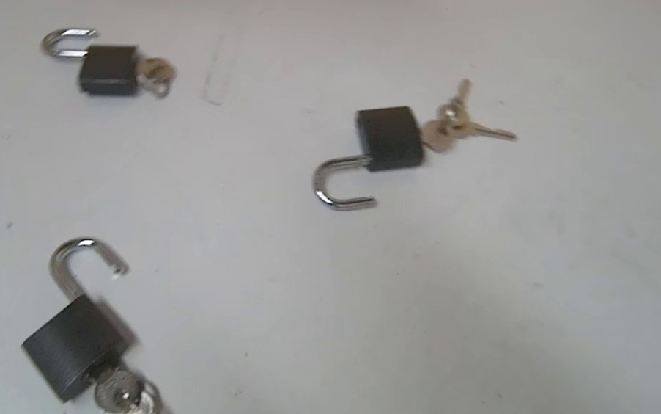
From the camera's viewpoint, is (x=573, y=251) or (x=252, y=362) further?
(x=573, y=251)

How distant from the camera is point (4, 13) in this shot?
0.29 metres

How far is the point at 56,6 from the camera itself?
301mm

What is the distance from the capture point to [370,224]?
243 mm

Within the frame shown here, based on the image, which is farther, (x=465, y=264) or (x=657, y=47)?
(x=657, y=47)

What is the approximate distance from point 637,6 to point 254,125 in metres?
0.27

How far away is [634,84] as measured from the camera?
32.3 cm

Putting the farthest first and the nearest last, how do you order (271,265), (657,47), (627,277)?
(657,47)
(627,277)
(271,265)

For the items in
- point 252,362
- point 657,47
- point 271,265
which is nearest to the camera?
point 252,362

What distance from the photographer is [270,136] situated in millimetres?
265

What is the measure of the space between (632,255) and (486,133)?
8.7 cm

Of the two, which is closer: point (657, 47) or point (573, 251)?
point (573, 251)

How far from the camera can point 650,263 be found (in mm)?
253

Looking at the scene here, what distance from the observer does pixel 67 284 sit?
0.657ft

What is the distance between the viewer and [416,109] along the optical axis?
0.947 ft

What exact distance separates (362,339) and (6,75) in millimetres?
240

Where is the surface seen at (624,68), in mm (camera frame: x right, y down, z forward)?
(169, -74, 329)

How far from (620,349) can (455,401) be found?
77 mm

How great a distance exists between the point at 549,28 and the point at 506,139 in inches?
3.89

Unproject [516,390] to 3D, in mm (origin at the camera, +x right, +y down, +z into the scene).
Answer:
(73, 70, 208)

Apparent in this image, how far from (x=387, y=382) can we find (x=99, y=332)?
0.385ft

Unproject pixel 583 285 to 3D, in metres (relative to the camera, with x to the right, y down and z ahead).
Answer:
(0.111, 0.035, 0.241)

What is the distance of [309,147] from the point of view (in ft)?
0.86
